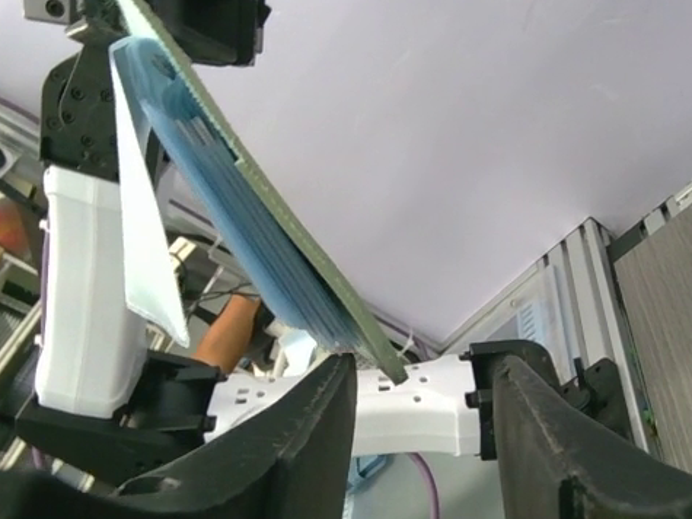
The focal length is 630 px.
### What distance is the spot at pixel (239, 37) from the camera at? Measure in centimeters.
It's roughly 23.8 cm from the lens.

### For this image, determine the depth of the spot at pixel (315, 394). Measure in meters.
Looks like 0.116 m.

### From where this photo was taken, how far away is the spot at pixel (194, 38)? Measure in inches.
8.8 in or so.

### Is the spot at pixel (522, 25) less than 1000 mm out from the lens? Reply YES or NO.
YES

